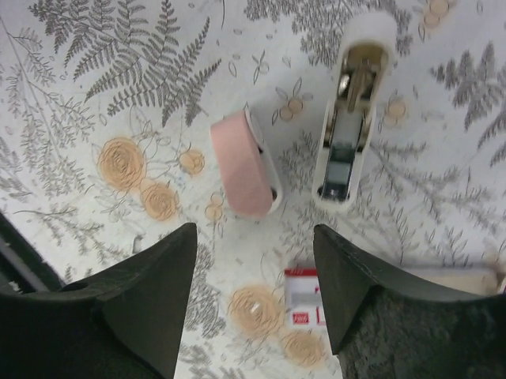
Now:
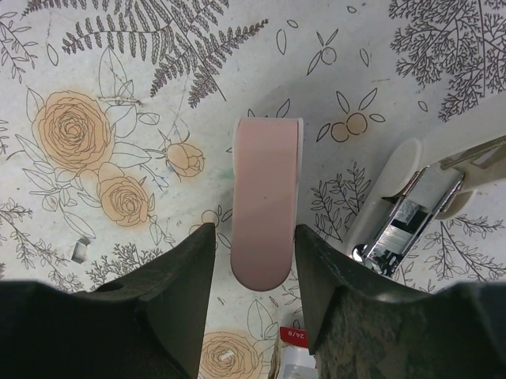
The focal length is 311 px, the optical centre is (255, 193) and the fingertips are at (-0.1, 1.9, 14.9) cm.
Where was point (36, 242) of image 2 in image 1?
[109, 247]
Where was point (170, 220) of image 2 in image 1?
[191, 207]
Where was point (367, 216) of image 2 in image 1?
[319, 164]
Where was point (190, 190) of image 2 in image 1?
[199, 182]
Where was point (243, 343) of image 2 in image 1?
[264, 294]
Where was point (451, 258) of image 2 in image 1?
[398, 183]
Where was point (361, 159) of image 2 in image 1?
[306, 128]
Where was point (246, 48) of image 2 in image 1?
[212, 80]
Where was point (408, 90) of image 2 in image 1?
[321, 73]
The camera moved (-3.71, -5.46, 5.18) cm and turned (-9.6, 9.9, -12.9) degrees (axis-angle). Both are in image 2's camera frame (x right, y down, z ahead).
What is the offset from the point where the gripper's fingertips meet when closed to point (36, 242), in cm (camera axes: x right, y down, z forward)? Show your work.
In image 1: (109, 247)
Lens distortion: small
With the camera's turn undone = (109, 247) rotated by (9.6, -9.9, 12.9) degrees = (35, 154)
Shift in y = 154 − 242 = -88 px
Pixels from centre = 154 − 193 = -39 px
Depth = (focal length × move down − pixels from centre × move ahead) / shift = (311 × (-5.46) − (-39) × 5.18) / (-88) = (-1698.06 − (-202.02)) / (-88) = -1496.04 / (-88) = 17.0 cm
Right of the camera ≈ -12.2 cm
Down from the camera ≈ 2.7 cm
Offset = (right, down, depth) − fingertips = (-12.2, 2.7, 17.0) − (-0.1, 1.9, 14.9) = (-12.1, 0.8, 2.1) cm
If I closed now, would that point be between the fingertips? no
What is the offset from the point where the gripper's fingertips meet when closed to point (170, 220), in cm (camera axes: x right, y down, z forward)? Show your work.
In image 1: (191, 207)
Lens distortion: small
With the camera's turn undone = (191, 207) rotated by (9.6, -9.9, 12.9) degrees = (136, 132)
Shift in y = 132 − 220 = -88 px
Pixels from centre = 132 − 193 = -61 px
Depth = (focal length × move down − pixels from centre × move ahead) / shift = (311 × (-5.46) − (-61) × 5.18) / (-88) = (-1698.06 − (-315.98)) / (-88) = -1382.08 / (-88) = 15.7 cm
Right of the camera = (x − centre x) × depth / focal length = (170 − 255) × 15.7 / 311 = -4.3 cm
Down from the camera = (y − centre y) × depth / focal length = (220 − 193) × 15.7 / 311 = 1.4 cm
Offset = (right, down, depth) − fingertips = (-4.3, 1.4, 15.7) − (-0.1, 1.9, 14.9) = (-4.2, -0.5, 0.8) cm
If I closed now, would that point be between the fingertips? maybe
